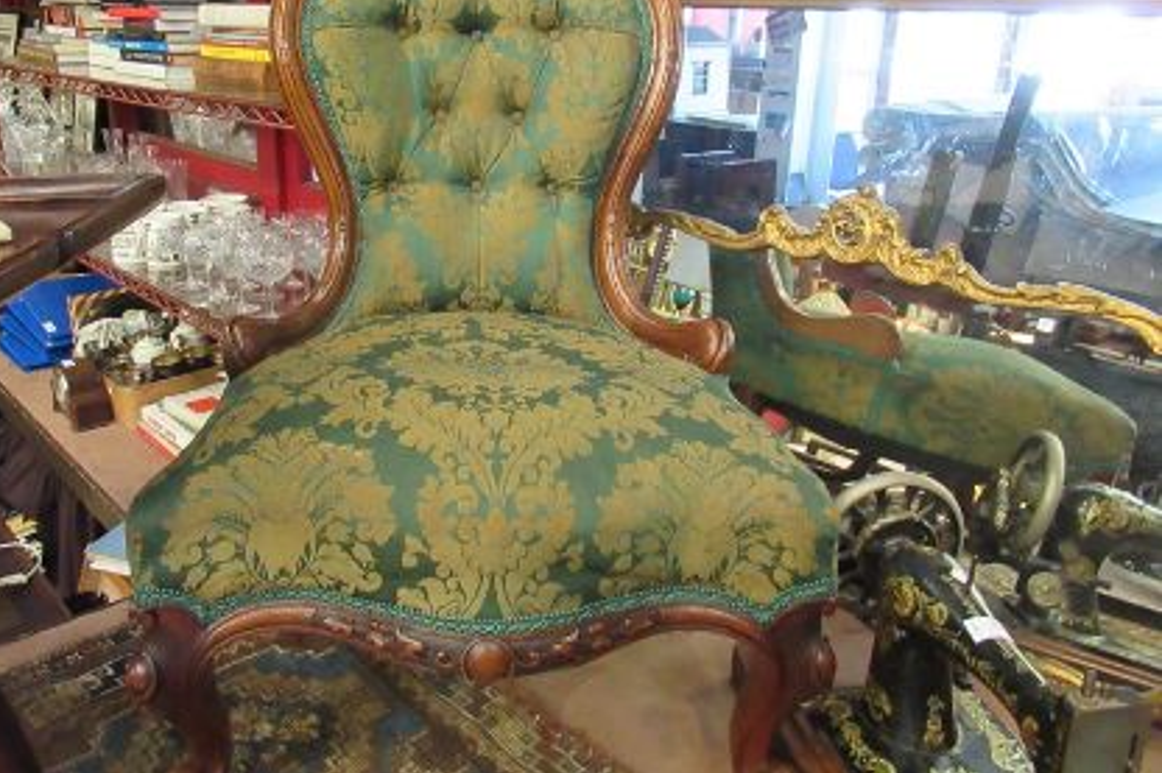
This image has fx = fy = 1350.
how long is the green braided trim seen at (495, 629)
60.7 cm
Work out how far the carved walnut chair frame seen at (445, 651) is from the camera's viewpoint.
116.7 cm
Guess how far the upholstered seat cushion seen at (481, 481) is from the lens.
114.4 cm
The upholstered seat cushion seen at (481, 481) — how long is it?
57.8 cm
